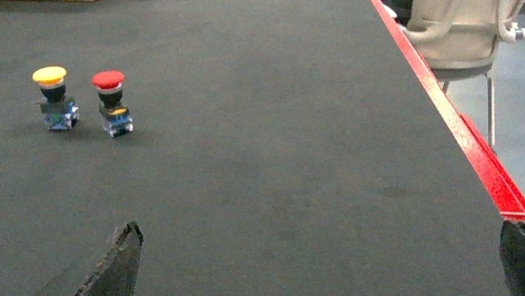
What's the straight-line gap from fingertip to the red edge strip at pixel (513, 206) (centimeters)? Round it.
44
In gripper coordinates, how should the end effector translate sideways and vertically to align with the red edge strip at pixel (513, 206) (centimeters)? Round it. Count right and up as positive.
23, -23
